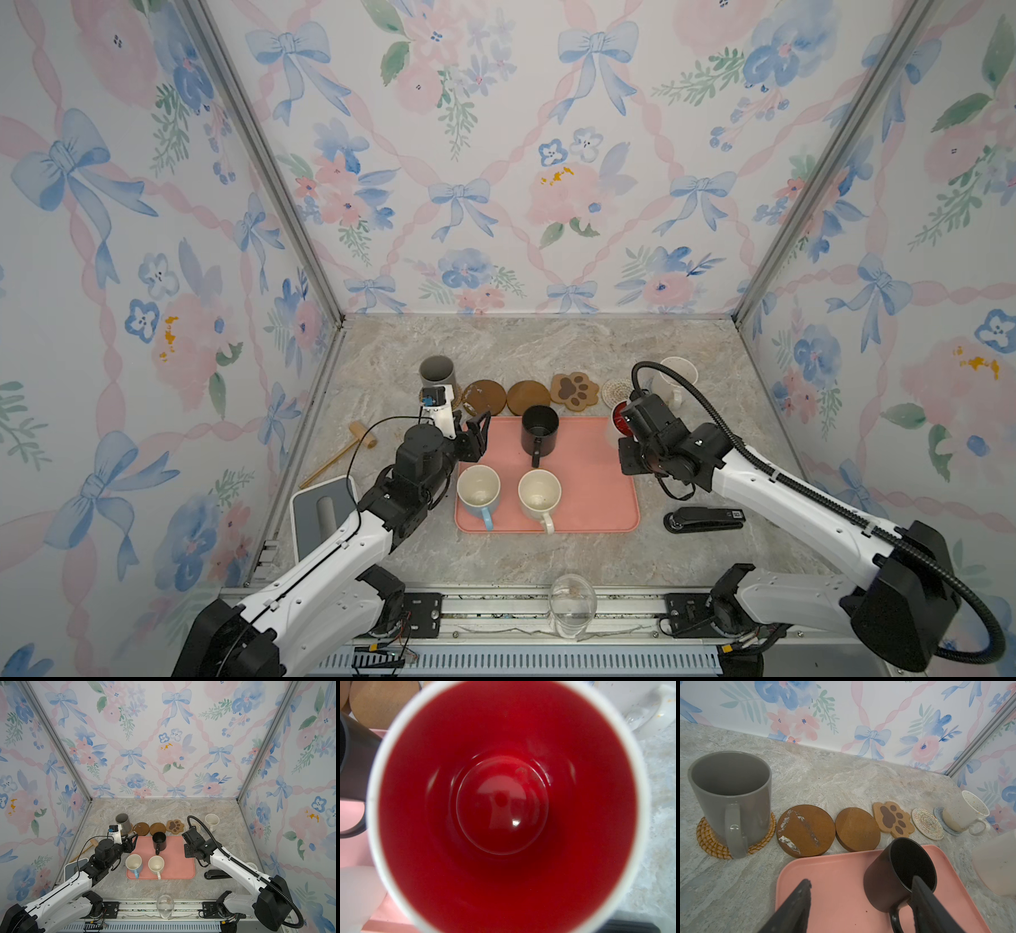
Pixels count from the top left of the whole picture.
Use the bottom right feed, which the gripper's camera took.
- if the hand moves 200 millimeters straight ahead, does it still fall short of the rattan coaster @ (711, 844)
Return a boolean.
- False
- if the hand moves 83 millimeters straight ahead, does it still fall short of the scuffed brown coaster @ (805, 830)
Return a boolean.
- True
- if the hand moves 100 millimeters straight ahead, does it still fall short of the paw-print coaster @ (893, 819)
Return a boolean.
- True
- if the hand moves 60 millimeters straight ahead, does it still fall short of the grey mug @ (731, 799)
Return a boolean.
- True
- if the hand moves 100 millimeters straight ahead, does it still fall short of the plain brown coaster @ (857, 829)
Return a boolean.
- True
